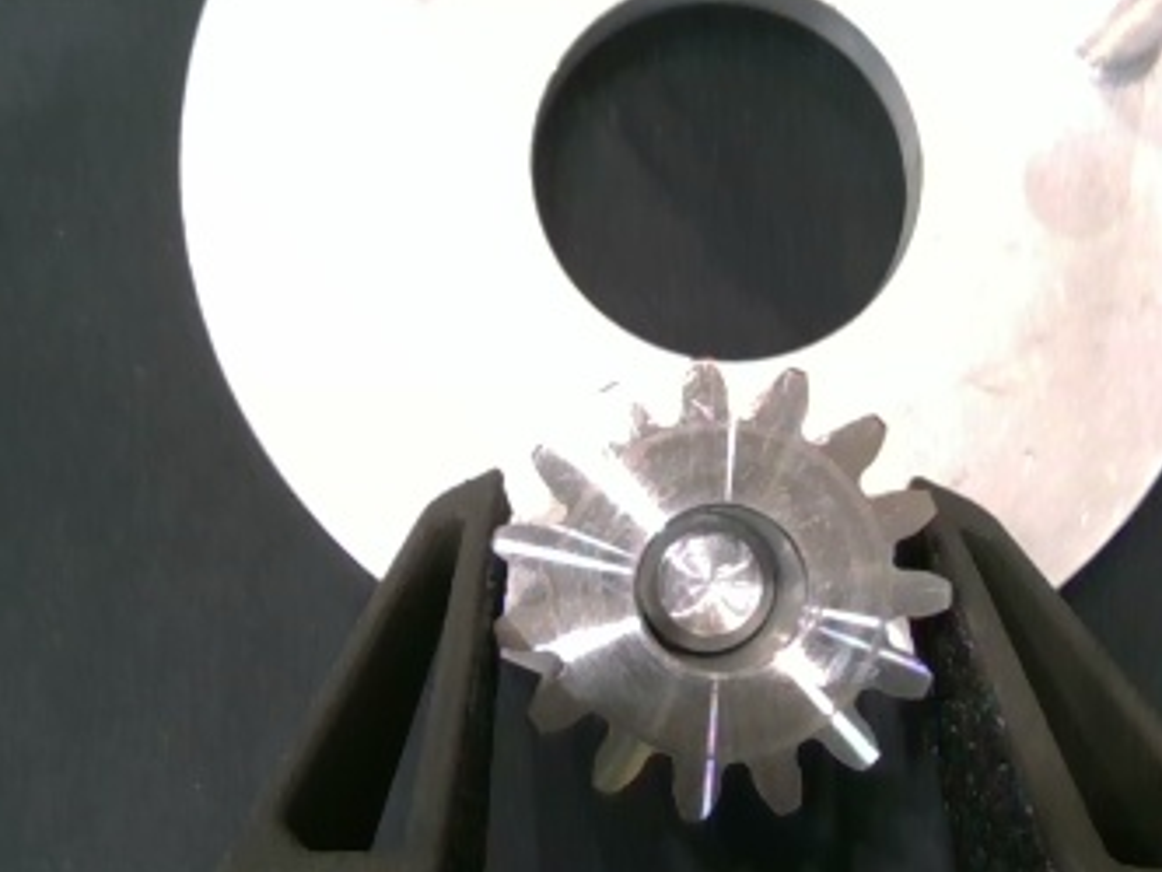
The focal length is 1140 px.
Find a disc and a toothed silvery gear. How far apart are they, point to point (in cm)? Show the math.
Disc: at (407, 330), depth ≈ 13.8 cm
Toothed silvery gear: at (712, 593), depth ≈ 10.5 cm
Difference across the image ≈ 4.6 cm
Depth difference = 13.8 - 10.5 = 3.3 cm
Straight-line distance = √(difference across the image² + depth difference²) = √(4.6² + 3.3²) = 5.7 cm
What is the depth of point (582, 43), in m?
0.14
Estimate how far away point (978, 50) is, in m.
0.14
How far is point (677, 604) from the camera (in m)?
0.10
